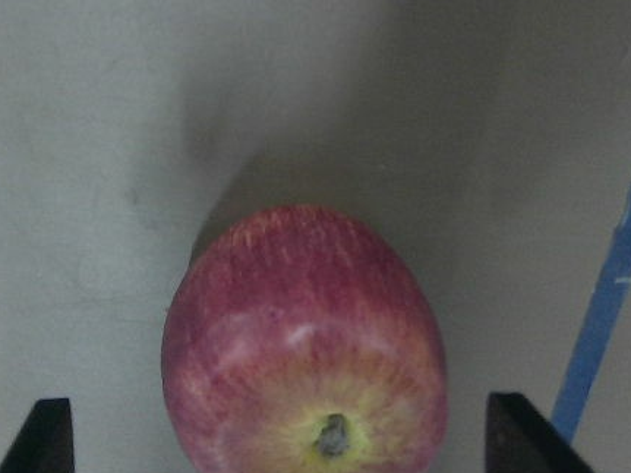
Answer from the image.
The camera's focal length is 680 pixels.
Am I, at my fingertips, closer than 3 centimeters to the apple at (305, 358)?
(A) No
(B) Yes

(B)

